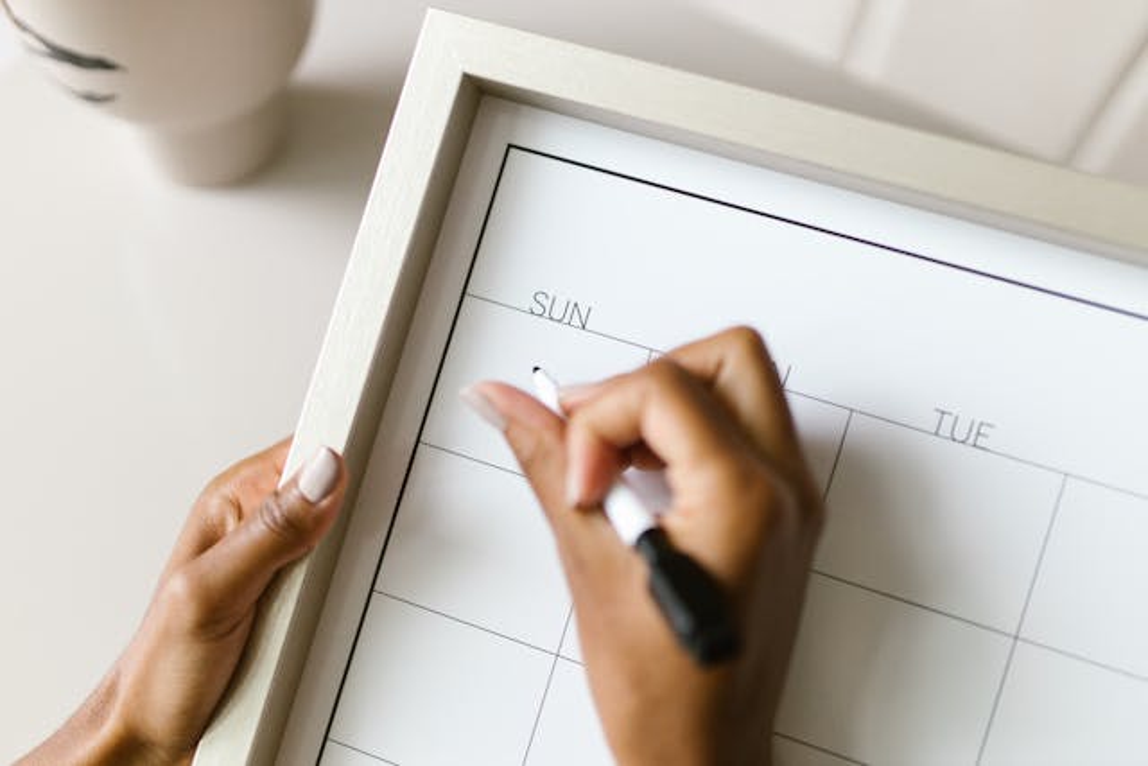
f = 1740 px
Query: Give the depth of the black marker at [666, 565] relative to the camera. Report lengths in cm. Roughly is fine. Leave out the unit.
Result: 52
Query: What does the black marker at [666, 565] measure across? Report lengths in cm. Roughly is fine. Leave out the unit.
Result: 1
